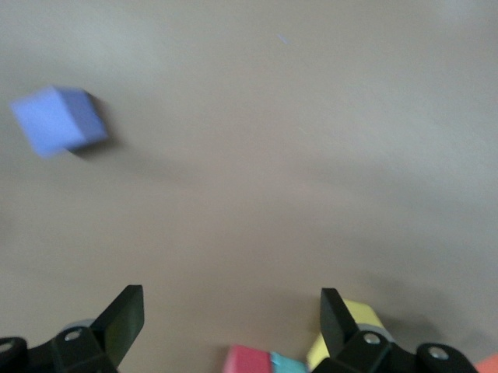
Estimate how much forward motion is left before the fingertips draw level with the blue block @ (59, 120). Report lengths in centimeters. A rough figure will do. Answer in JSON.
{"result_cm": 19}
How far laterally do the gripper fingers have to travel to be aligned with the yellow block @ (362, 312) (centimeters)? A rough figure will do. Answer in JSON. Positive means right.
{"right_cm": 18}
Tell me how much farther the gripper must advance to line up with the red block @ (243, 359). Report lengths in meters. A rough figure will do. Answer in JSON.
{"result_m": 0.29}
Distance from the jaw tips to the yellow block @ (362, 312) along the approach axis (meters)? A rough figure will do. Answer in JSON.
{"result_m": 0.28}
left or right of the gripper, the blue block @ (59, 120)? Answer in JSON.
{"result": "left"}
